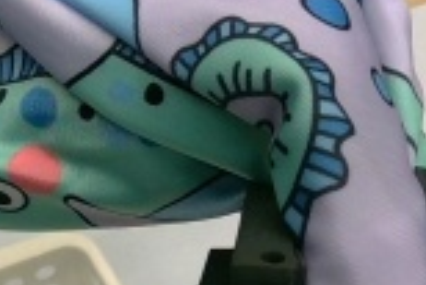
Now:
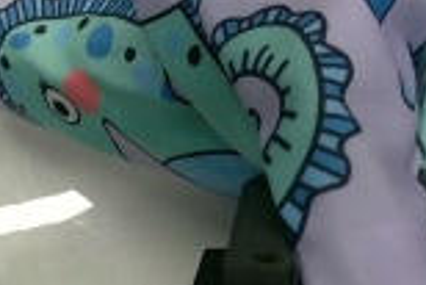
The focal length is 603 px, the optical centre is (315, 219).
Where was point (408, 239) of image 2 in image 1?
moved
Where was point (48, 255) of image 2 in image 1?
out of view
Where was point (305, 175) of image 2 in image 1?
moved
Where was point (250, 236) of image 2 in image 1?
on the gripper
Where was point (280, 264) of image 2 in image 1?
on the gripper
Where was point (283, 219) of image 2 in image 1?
on the gripper
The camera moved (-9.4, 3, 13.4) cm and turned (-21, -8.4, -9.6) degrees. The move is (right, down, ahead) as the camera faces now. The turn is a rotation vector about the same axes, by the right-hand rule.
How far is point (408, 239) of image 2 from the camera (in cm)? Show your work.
Match in image 1: it moved, so can't triangulate
Depth ~ 8.5 cm
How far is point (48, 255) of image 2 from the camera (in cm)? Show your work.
Match in image 1: out of view, so can't triangulate
Depth ~ 15.5 cm
